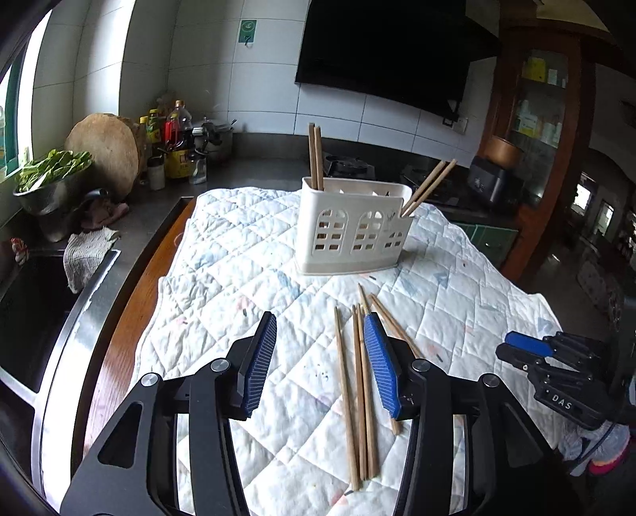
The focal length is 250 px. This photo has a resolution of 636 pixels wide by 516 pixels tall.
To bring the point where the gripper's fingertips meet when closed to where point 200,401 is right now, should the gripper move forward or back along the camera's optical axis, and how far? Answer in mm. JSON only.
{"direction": "back", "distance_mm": 73}

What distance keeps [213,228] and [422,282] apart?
16.63 inches

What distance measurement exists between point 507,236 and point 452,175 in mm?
532

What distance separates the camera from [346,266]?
40.3 cm

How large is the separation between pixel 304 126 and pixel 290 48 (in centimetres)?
41.5

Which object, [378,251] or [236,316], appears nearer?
[236,316]

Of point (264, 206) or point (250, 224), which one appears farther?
point (264, 206)

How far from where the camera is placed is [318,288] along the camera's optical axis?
373mm

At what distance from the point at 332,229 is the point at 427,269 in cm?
22.9

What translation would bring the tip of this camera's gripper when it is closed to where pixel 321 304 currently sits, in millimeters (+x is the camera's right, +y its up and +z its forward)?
(2, -33, 214)

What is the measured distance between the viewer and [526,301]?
0.378 meters

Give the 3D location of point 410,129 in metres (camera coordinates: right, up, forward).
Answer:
(0.486, 0.693, 1.142)

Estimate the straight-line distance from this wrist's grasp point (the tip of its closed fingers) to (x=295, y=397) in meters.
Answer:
0.150

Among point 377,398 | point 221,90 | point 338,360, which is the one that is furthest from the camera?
point 221,90

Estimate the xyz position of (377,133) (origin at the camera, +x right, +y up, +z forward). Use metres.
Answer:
(0.293, 0.642, 1.138)

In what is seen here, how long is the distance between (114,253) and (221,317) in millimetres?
326

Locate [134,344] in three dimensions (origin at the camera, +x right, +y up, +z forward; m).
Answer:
(-0.243, -0.115, 0.237)

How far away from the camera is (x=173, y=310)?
29.0 cm

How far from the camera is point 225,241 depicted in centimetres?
43.8

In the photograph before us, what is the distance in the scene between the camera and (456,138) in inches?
47.17

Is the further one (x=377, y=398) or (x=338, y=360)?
(x=338, y=360)

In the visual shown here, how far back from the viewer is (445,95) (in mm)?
967

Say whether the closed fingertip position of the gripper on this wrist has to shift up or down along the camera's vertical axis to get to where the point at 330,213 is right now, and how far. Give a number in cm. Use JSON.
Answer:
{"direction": "up", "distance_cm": 9.5}

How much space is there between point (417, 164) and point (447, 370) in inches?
49.29

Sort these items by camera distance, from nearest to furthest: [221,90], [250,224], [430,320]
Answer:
[430,320] < [250,224] < [221,90]

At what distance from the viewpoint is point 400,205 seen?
0.360 m

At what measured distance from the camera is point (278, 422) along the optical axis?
0.655 ft
